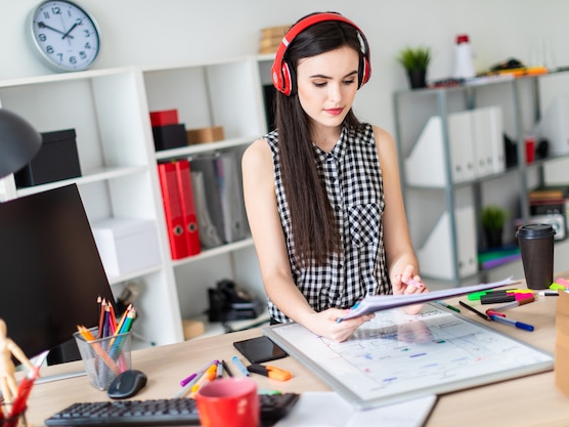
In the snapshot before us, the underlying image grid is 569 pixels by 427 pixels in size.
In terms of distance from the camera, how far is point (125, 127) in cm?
290

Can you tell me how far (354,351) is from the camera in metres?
1.43

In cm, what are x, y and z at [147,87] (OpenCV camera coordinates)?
(-59, -54, 315)

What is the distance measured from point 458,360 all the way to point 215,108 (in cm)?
226

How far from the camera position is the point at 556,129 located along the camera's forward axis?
14.1 feet

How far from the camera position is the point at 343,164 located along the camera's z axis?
1.97 metres

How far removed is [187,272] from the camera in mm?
3314

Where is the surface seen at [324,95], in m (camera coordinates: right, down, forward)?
(0.10, -0.29, 1.78)

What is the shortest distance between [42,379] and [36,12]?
1.67 meters

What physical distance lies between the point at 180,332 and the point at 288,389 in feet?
5.56

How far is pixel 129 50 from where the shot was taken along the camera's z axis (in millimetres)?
3058

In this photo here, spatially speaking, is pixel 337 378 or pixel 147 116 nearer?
pixel 337 378

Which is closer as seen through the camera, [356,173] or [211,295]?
[356,173]

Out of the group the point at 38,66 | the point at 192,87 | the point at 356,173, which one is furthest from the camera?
the point at 192,87

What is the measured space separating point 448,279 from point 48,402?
2730 millimetres

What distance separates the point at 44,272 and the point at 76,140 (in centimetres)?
145

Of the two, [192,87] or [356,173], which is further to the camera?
[192,87]

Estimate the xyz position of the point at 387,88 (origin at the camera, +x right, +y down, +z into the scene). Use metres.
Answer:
(0.55, -0.67, 3.93)

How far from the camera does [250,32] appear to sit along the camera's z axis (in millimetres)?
3430

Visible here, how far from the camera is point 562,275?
1879 millimetres

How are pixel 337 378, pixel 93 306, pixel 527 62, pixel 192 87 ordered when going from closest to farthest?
pixel 337 378, pixel 93 306, pixel 192 87, pixel 527 62

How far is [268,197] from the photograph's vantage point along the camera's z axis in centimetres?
188

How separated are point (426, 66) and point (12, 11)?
2054mm
